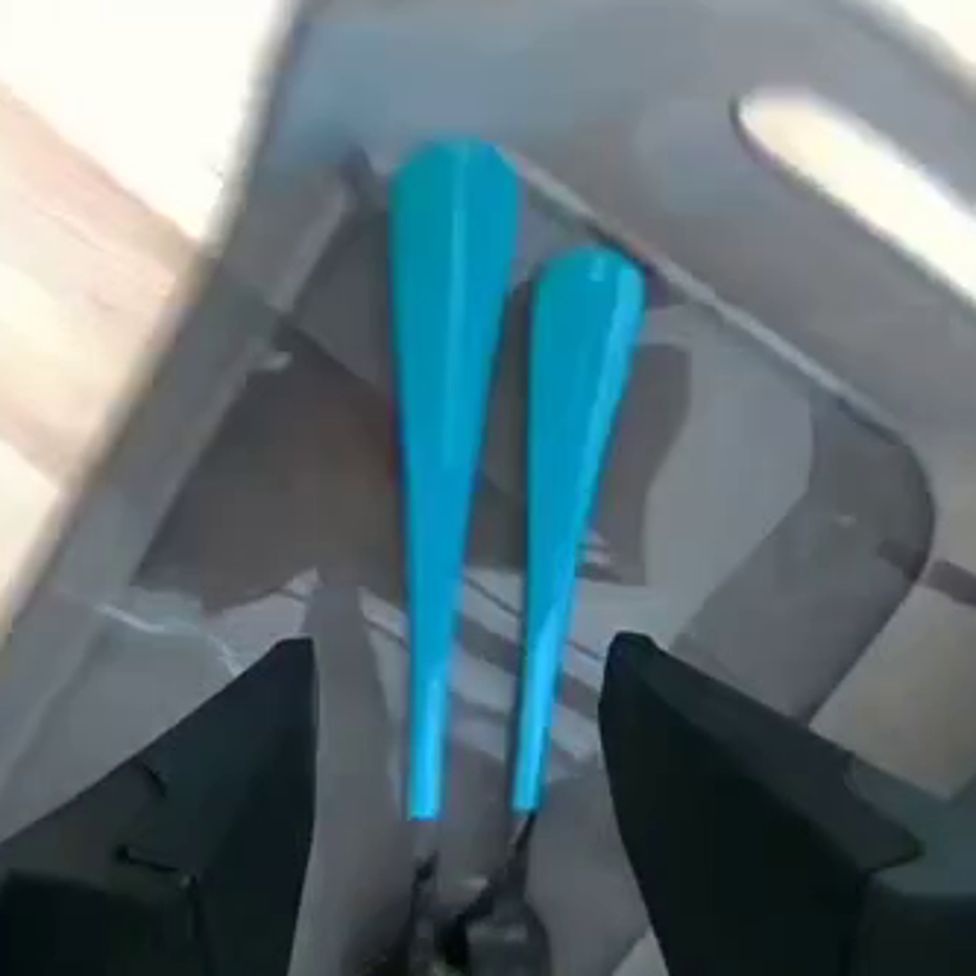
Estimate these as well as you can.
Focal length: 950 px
### Please give the three-axis offset from the jaws to the blue utensil handle at pixel (593, 288).
a: left 2.4 cm, up 3.5 cm, forward 6.1 cm
b: left 2.4 cm, down 3.5 cm, forward 6.1 cm
c: right 2.4 cm, down 3.5 cm, forward 6.1 cm
d: right 2.4 cm, up 3.5 cm, forward 6.1 cm
d

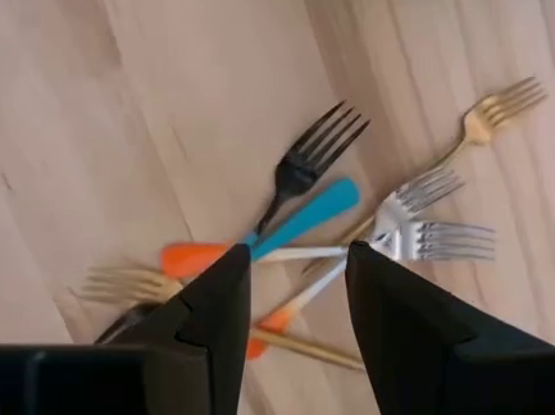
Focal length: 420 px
### Please give the three-axis offset from the jaws to the gold fork at pixel (122, 286).
a: right 9.7 cm, up 9.0 cm, forward 12.1 cm
b: right 9.7 cm, down 9.0 cm, forward 12.1 cm
c: left 9.7 cm, down 9.0 cm, forward 12.1 cm
d: left 9.7 cm, up 9.0 cm, forward 12.1 cm
c

